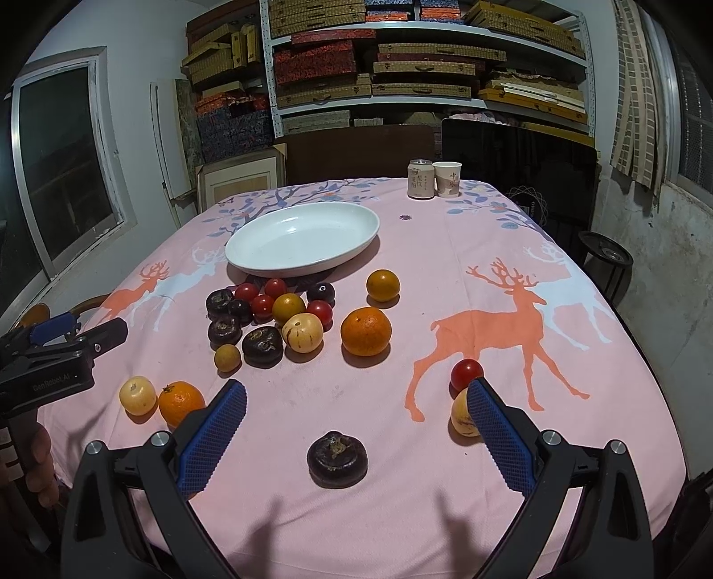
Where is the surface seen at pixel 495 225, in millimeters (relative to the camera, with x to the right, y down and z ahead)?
(258, -148, 459)

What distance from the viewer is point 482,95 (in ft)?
3.415

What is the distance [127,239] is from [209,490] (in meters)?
1.532

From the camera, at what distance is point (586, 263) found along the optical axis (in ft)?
3.466

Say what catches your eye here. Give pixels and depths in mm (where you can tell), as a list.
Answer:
- cherry tomato [466, 374]: 203 mm
- yellow fruit [464, 419]
- paper cup [447, 178]: 580 mm
- dark water chestnut [338, 459]
- white oval plate [250, 263]
- drink can [420, 179]: 581 mm

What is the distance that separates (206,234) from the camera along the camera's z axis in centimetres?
55.1

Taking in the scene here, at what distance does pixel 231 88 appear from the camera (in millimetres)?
1238

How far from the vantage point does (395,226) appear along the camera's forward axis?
493 millimetres

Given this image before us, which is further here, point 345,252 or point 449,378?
point 345,252

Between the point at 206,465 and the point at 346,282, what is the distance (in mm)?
303

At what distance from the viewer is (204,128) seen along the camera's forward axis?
4.438 feet

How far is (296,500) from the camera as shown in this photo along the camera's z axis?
0.152m

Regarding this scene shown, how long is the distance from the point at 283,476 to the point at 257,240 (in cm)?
40.9

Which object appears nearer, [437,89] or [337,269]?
[337,269]

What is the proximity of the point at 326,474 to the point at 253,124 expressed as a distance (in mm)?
1819

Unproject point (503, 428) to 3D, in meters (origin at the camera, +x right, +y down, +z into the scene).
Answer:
(0.048, 0.041, 0.075)

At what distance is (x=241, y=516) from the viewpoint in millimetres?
138

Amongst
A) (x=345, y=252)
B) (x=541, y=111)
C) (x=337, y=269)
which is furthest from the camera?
(x=541, y=111)
